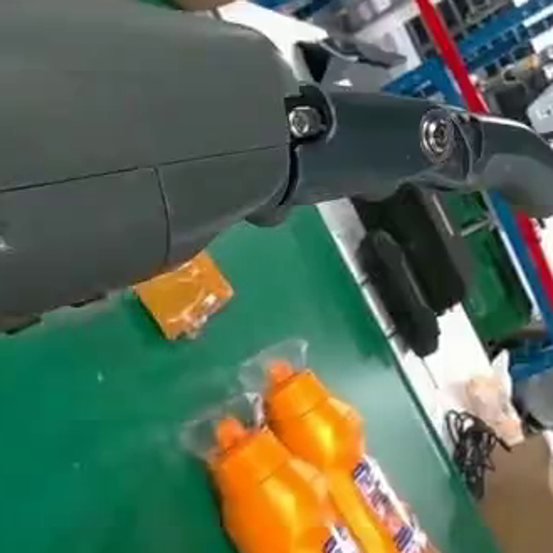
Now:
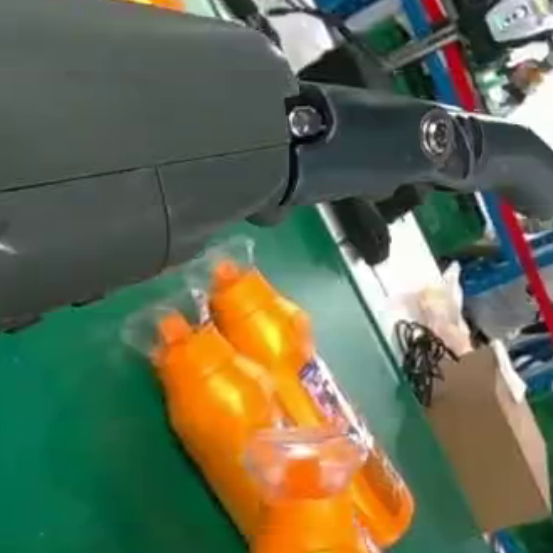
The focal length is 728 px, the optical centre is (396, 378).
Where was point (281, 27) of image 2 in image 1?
hidden
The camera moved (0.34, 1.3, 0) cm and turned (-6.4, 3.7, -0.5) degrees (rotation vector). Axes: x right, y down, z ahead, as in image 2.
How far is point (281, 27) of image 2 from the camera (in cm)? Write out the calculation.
Same point in image 1: hidden, so can't triangulate
Depth by eye ≈ 89.2 cm
